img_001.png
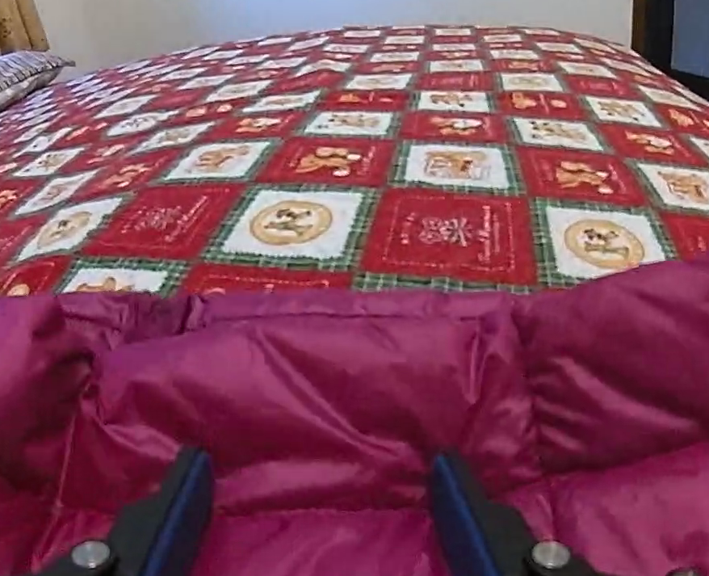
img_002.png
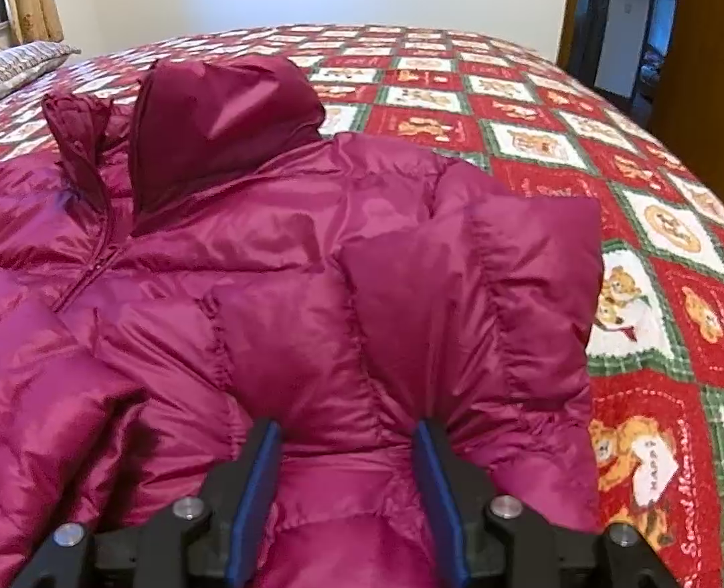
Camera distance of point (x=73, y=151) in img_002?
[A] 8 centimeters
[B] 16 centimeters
B
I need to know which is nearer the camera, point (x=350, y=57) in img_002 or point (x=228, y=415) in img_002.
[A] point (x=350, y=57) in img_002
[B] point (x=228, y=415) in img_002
B
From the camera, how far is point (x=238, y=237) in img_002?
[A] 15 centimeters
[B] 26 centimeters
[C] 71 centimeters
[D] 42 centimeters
A
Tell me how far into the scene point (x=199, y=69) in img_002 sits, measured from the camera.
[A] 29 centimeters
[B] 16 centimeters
B
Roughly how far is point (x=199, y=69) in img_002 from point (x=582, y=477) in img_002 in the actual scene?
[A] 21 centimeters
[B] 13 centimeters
A
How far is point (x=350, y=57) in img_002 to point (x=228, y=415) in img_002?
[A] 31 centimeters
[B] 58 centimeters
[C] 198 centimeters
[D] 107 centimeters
B
